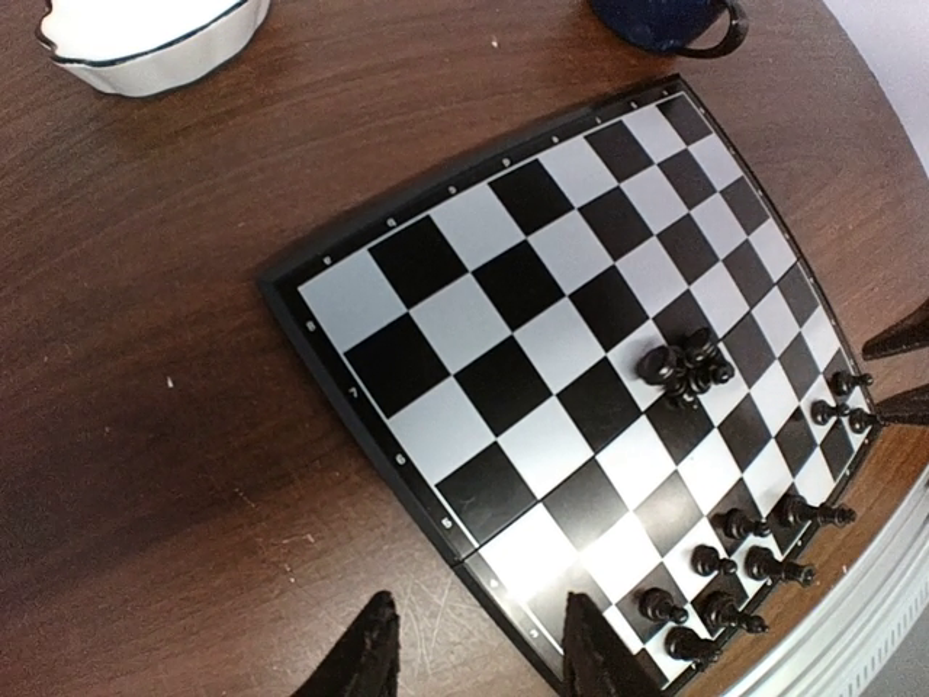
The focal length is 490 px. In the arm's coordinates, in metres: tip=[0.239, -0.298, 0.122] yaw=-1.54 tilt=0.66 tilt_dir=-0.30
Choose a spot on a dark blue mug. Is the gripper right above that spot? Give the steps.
Dark blue mug: pixel (653, 25)
Where the gripper would land: (423, 540)
Gap right in the image ≈ 0.130 m
Gap up in the image ≈ 0.294 m
Image right, in the arm's axes = (cos(yaw), sin(yaw)) = (cos(-1.54), sin(-1.54)) = (0.031, -1.000)
Image up, in the arm's axes = (-sin(yaw), cos(yaw)) = (1.000, 0.031)
Move = gap right × image right + gap up × image up = 0.130 × (0.031, -1.000) + 0.294 × (1.000, 0.031) = (0.298, -0.121) m
New position = tip + move = (0.239, -0.298) + (0.298, -0.121) = (0.537, -0.419) m
Length of the move = √(0.298² + (-0.121)²) = 0.322 m
Lined up (within 0.02 m)? 0.322 ≥ 0.02, so no
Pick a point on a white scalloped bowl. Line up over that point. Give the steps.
White scalloped bowl: pixel (182, 51)
Where the gripper would land: (423, 540)
Gap right in the image ≈ -0.128 m
Gap up in the image ≈ 0.207 m
Image right, in the arm's axes = (cos(yaw), sin(yaw)) = (cos(-1.54), sin(-1.54)) = (0.031, -1.000)
Image up, in the arm's axes = (-sin(yaw), cos(yaw)) = (1.000, 0.031)
Move = gap right × image right + gap up × image up = -0.128 × (0.031, -1.000) + 0.207 × (1.000, 0.031) = (0.203, 0.134) m
New position = tip + move = (0.239, -0.298) + (0.203, 0.134) = (0.442, -0.164) m
Length of the move = √(0.203² + 0.134²) = 0.243 m
Lined up before the move (within 0.02 m)? 0.243 ≥ 0.02, so no
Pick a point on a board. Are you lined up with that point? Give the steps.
Board: pixel (475, 318)
Where the gripper would land: (423, 540)
Gap right in the image ≈ 0.020 m
Gap up in the image ≈ 0.090 m
Image right, in the arm's axes = (cos(yaw), sin(yaw)) = (cos(-1.54), sin(-1.54)) = (0.031, -1.000)
Image up, in the arm's axes = (-sin(yaw), cos(yaw)) = (1.000, 0.031)
Move = gap right × image right + gap up × image up = 0.020 × (0.031, -1.000) + 0.090 × (1.000, 0.031) = (0.091, -0.017) m
New position = tip + move = (0.239, -0.298) + (0.091, -0.017) = (0.330, -0.315) m
Length of the move = √(0.091² + (-0.017)²) = 0.093 m
Lined up (within 0.02 m)? 0.093 ≥ 0.02, so no
